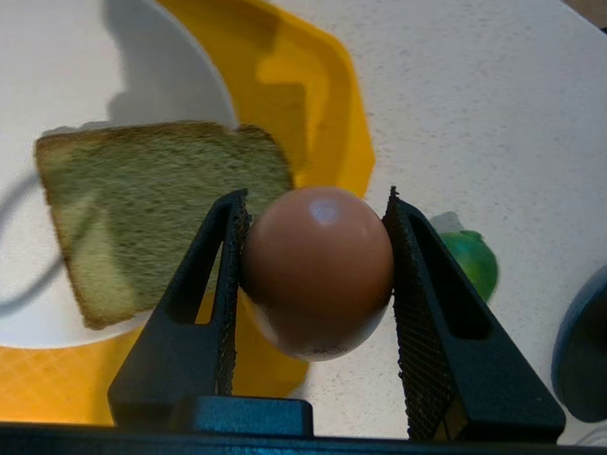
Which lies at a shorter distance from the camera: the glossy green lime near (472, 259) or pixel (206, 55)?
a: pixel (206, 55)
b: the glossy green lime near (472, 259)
a
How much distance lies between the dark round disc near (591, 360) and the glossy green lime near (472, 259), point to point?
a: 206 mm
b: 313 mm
b
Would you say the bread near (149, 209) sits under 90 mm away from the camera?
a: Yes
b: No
b
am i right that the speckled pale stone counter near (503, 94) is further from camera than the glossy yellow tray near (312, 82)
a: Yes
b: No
a
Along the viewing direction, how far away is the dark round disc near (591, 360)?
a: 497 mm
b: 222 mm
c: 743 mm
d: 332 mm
a
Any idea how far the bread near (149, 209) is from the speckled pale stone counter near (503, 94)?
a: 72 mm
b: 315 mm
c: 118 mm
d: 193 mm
b
